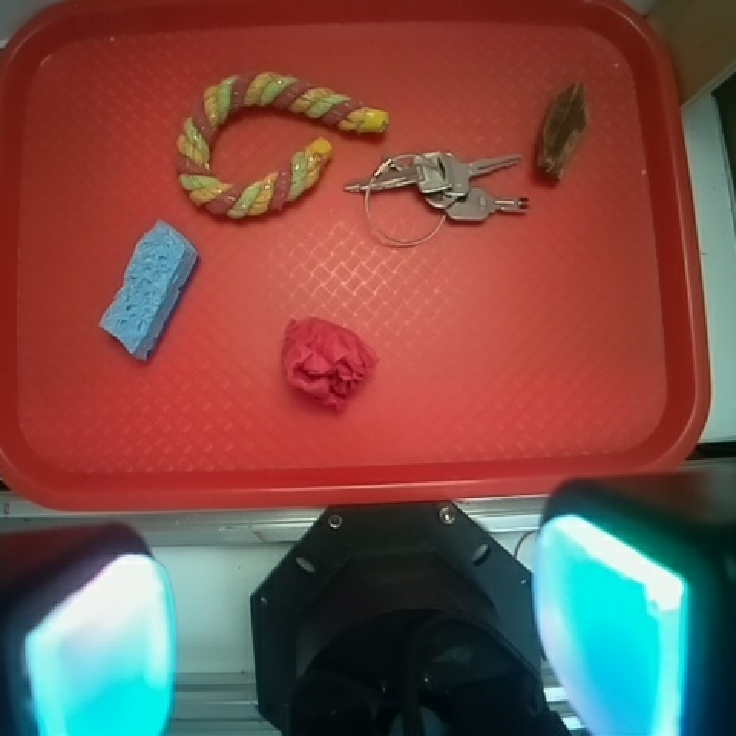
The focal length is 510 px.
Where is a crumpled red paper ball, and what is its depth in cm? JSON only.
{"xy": [328, 361], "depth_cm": 25.0}
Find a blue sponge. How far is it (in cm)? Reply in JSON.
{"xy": [147, 287], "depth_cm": 27.2}
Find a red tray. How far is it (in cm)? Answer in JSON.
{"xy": [660, 307], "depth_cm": 29.9}
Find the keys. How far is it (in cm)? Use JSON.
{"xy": [437, 181], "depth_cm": 28.9}
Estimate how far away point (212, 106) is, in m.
0.281
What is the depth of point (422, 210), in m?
0.298
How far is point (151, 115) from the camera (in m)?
0.299
